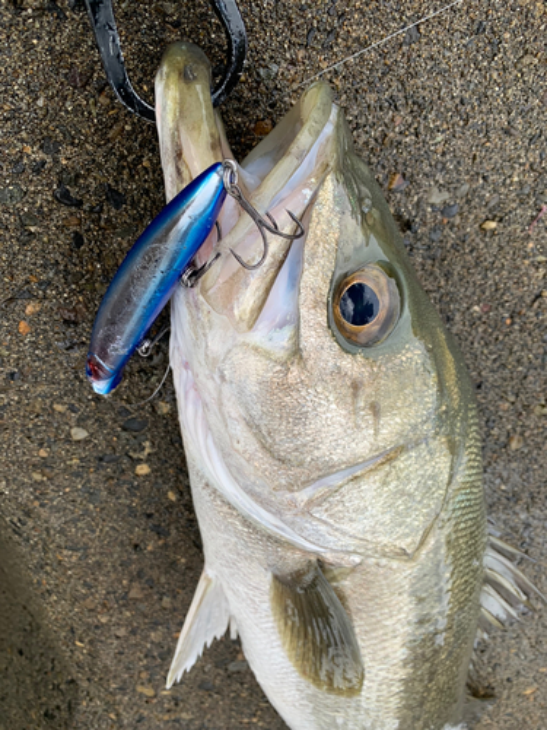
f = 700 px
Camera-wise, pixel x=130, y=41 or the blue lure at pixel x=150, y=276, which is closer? the blue lure at pixel x=150, y=276
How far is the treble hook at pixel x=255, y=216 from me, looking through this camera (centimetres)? It's roughly 20.6 cm from the lens.
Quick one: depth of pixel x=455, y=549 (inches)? The camera is 10.4 in from pixel x=455, y=549.
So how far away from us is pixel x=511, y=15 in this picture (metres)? 0.289 m.
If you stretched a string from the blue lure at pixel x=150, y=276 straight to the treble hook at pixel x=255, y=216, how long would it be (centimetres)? Roughly 3.8 cm.
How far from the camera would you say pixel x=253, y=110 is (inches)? Its depth is about 10.8 in.
